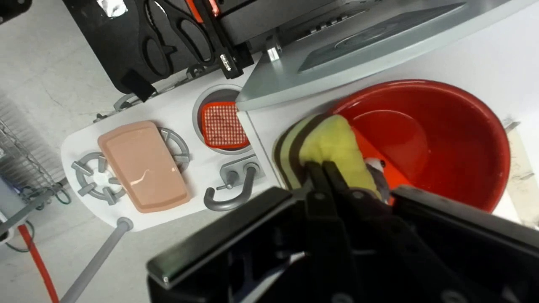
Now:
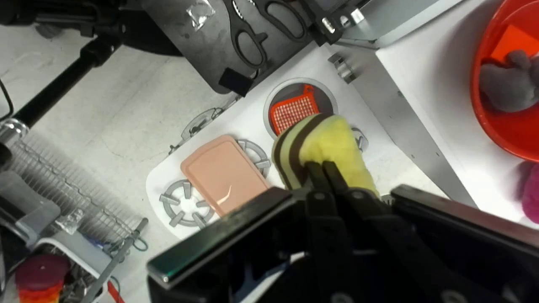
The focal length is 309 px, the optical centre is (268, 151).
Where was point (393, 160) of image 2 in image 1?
hidden
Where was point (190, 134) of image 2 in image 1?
[119, 108]
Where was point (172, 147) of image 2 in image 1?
[98, 116]
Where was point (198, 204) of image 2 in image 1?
[110, 180]
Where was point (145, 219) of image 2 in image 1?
hidden
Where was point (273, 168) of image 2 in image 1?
[193, 163]
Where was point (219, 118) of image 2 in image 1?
[149, 102]
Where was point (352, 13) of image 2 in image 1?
[269, 50]
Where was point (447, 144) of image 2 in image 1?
hidden
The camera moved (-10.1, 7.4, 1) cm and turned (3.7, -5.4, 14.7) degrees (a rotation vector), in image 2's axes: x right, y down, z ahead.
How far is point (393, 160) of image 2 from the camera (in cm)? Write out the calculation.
Same point in image 1: hidden, so can't triangulate
Estimated depth ≈ 94.7 cm
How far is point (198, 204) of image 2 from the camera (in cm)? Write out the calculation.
Same point in image 1: (110, 180)
Lens distortion: small
With the camera's turn undone = (110, 180) rotated by (-3.7, 5.4, -14.7) degrees = (158, 233)
Parallax in x = 158 - 198 = -40 px
Pixels from centre = 158 - 268 = -110 px
Depth = (focal length · move right - pixels from centre · move ahead) / parallax = (309 · (-10.1) - (-110) · 1) / (-40) = (-3120.9 - (-110)) / (-40) = -3010.9 / (-40) = 75.3 cm
